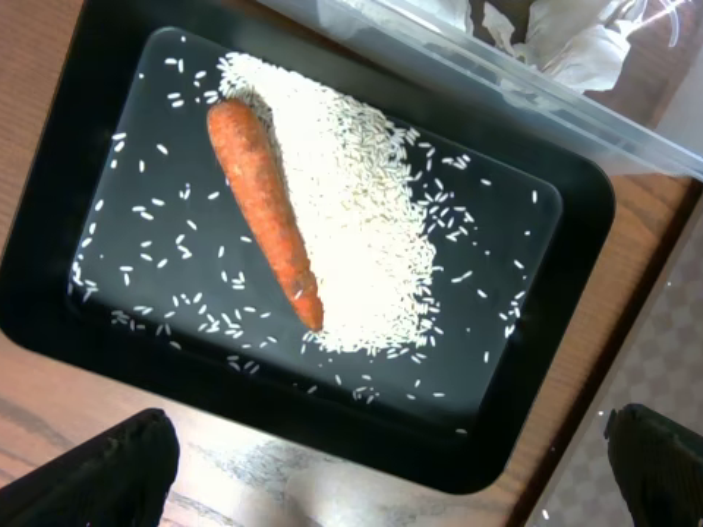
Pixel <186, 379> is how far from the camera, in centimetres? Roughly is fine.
Maybe 26 centimetres.
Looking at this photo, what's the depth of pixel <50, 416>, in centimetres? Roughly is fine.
The camera is 29 centimetres from pixel <50, 416>.
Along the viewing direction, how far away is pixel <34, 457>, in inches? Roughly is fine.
Pixel <34, 457> sits about 12 inches away.
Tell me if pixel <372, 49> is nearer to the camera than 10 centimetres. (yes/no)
no
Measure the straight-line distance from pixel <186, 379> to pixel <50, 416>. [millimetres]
98 millimetres or so.
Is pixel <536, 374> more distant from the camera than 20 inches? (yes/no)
no
